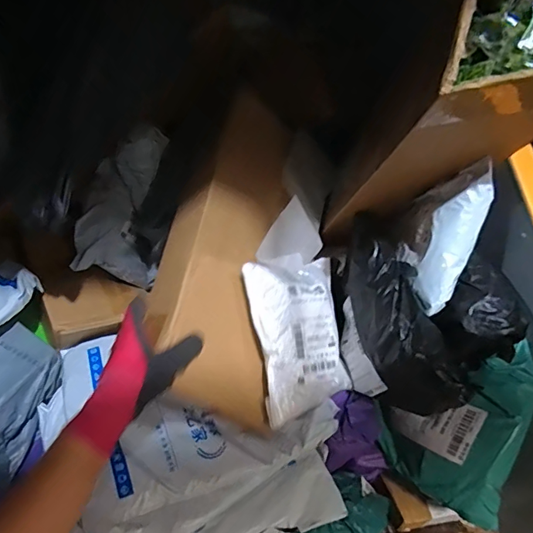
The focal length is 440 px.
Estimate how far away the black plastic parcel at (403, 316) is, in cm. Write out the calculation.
Opposite edges: (356, 221), (446, 411)
Real span ≈ 26.2 cm
Span in the image = √((446 − 356)² + (411 − 221)²) = 210 px
Depth = focal length × real span / span in the image = 440 × 26.2 / 210 = 54.9 cm
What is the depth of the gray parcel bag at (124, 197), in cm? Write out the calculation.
Opposite edges: (148, 124), (108, 274)
Real span ≈ 24.2 cm
Span in the image = √((148 − 108)² + (274 − 124)²) = 155 px
Depth = focal length × real span / span in the image = 440 × 24.2 / 155 = 68.7 cm
